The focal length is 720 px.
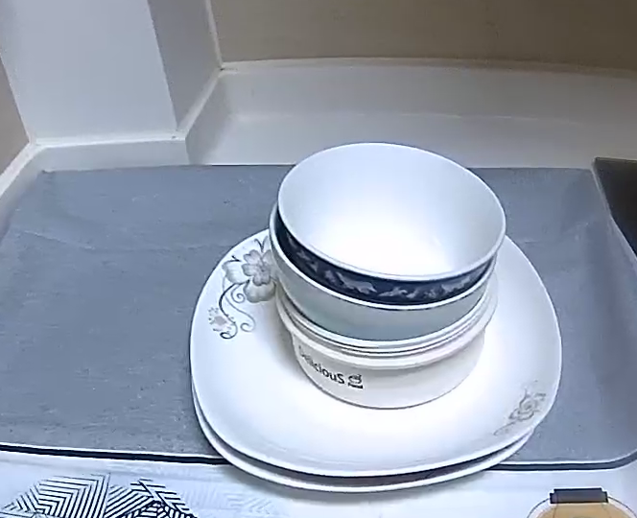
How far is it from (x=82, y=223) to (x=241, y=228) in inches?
5.36

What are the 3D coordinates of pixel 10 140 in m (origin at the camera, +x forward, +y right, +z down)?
(0.598, -0.273, -0.114)

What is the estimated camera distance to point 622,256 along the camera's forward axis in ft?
1.623

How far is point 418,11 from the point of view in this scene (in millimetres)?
664

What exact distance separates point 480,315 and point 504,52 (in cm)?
39.8

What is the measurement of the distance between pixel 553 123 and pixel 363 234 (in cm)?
38.7

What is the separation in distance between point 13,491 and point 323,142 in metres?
0.431

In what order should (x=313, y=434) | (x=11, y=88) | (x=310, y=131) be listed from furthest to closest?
(x=310, y=131)
(x=11, y=88)
(x=313, y=434)

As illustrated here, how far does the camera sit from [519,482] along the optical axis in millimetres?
370

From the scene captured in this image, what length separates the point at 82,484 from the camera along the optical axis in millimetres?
382

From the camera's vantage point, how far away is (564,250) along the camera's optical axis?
512 millimetres

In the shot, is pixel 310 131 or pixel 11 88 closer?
pixel 11 88

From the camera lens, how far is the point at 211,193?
60.3 cm

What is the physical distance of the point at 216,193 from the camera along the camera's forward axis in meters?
0.602

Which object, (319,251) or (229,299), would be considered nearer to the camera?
(319,251)

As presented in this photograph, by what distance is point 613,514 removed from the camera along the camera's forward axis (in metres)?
0.350

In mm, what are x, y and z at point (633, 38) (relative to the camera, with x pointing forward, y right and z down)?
(643, 319, -226)

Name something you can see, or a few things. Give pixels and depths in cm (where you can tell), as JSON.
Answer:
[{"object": "grey mat", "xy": [102, 301], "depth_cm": 51.1}, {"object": "blue-banded bowl", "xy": [385, 253]}]
